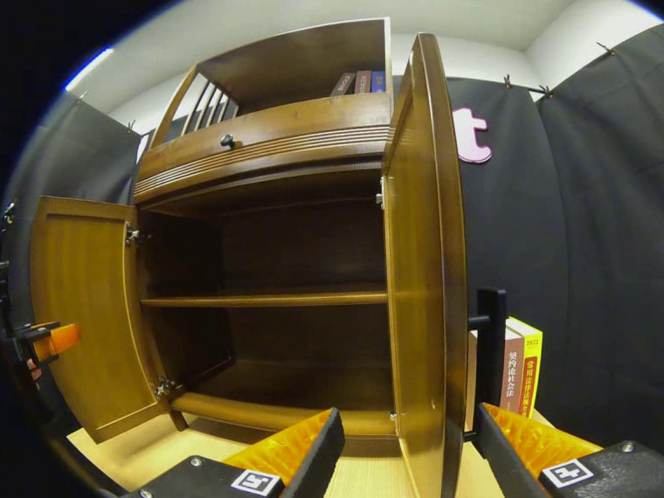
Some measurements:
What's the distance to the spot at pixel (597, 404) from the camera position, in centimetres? Approx. 47.8 cm
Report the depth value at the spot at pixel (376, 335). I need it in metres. Approx. 0.740 m
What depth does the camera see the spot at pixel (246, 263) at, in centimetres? Approx. 82.5 cm
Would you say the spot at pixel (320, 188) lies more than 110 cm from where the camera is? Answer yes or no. No
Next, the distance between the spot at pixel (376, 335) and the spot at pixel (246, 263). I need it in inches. Approx. 17.8 in
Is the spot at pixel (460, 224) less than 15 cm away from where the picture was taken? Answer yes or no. Yes
